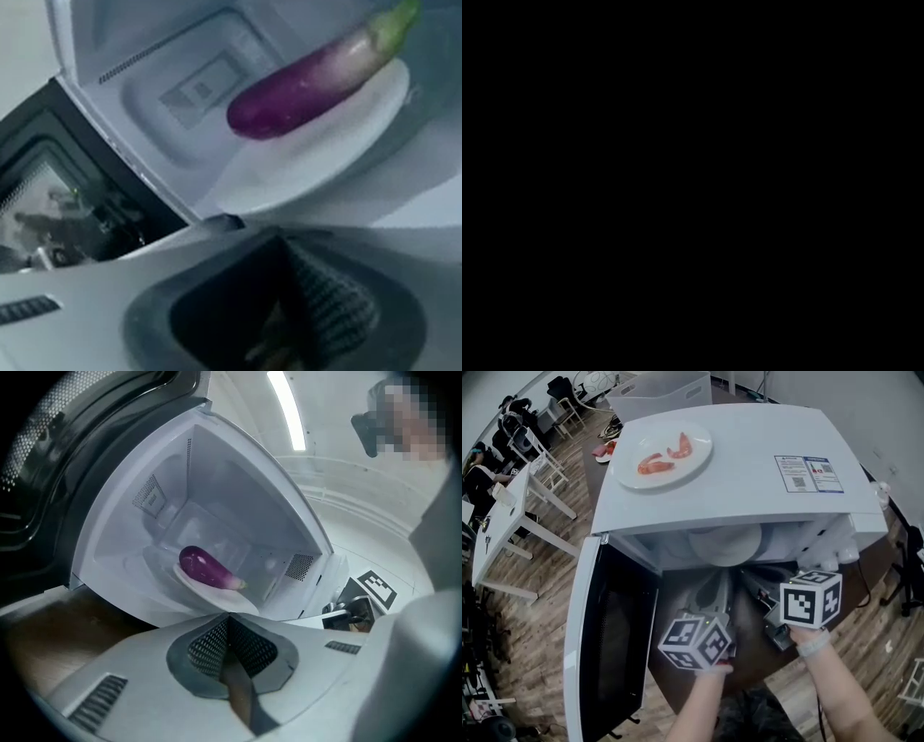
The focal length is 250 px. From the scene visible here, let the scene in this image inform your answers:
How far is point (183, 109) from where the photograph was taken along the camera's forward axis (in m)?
0.30

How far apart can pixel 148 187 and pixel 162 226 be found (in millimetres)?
46

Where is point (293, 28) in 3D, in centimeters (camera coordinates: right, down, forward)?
(8.5, -22.2, 30.3)

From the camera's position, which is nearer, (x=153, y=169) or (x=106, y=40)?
(x=106, y=40)

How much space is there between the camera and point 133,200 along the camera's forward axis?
0.27m

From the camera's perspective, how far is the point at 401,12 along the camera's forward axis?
10.5cm

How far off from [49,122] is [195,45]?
19.5 cm

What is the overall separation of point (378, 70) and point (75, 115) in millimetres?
273

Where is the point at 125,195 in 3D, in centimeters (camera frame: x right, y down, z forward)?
(-11.1, 1.4, 27.1)

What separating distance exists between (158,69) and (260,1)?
177mm

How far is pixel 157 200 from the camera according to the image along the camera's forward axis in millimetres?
277

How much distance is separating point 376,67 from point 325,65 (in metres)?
0.03

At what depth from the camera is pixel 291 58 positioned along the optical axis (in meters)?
0.34

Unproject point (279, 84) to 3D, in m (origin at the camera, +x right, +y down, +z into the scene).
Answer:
(0.034, -0.071, 0.165)

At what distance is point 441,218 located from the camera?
74 mm

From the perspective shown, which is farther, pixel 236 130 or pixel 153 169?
pixel 153 169

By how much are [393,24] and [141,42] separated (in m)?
0.24

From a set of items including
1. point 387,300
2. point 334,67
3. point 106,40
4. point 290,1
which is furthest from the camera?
point 290,1

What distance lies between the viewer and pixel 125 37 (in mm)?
200

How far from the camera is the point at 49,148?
0.24 meters

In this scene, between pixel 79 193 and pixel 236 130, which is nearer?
pixel 236 130

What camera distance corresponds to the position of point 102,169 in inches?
10.11

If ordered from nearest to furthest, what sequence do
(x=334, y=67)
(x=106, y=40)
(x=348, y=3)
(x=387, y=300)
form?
(x=387, y=300), (x=334, y=67), (x=106, y=40), (x=348, y=3)
